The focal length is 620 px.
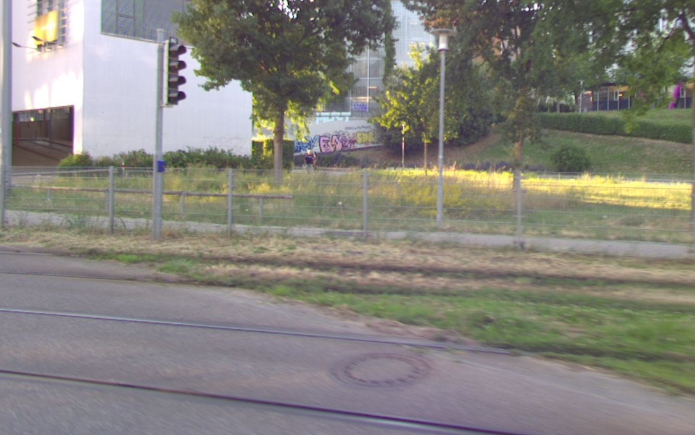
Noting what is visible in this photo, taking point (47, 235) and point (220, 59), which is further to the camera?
point (220, 59)

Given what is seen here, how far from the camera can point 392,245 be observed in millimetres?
10094

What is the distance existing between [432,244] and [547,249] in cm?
180

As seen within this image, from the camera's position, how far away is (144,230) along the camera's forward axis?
1197 cm

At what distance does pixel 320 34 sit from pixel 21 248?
46.7ft

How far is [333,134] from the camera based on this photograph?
6704cm

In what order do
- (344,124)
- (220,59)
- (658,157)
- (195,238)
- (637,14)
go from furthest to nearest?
(344,124) > (658,157) > (220,59) > (637,14) > (195,238)

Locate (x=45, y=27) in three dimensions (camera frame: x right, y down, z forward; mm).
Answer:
(-15127, -9349, 31818)

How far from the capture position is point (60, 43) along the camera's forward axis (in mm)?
31202

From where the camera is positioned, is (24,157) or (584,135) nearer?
(24,157)

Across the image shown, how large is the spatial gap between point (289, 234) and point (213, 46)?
42.2 feet

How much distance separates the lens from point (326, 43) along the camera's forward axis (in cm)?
2222

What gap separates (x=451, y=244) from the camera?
1003 cm

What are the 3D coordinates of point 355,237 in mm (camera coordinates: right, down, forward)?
(156, 325, 10723)

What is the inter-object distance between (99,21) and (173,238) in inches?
895

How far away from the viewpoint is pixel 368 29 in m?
23.4

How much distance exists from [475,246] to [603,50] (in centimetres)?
903

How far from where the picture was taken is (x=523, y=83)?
18.6 meters

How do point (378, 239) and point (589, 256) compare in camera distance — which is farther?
point (378, 239)

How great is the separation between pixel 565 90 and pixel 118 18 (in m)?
23.8

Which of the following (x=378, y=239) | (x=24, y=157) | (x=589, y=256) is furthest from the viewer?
(x=24, y=157)

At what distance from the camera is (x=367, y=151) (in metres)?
65.4

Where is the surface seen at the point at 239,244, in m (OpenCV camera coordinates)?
(-1.77, 0.42, 10.58)
